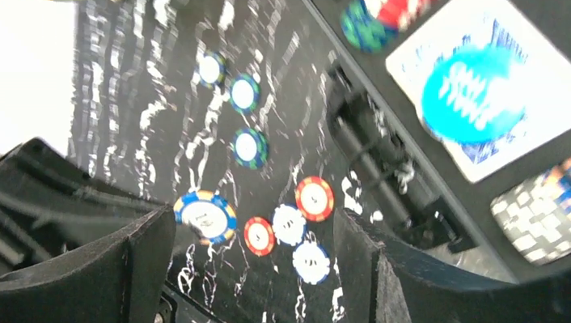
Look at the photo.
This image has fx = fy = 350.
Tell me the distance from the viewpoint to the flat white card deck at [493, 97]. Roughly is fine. 18 centimetres from the camera.
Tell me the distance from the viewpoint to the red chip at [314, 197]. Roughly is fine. 33 centimetres from the camera.
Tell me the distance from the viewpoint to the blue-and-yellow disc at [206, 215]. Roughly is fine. 21 centimetres from the camera.
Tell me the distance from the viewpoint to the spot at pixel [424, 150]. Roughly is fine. 22 centimetres from the camera.
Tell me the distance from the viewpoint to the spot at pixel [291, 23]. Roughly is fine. 34 centimetres from the camera.
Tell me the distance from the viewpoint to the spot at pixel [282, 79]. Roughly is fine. 35 centimetres from the camera.
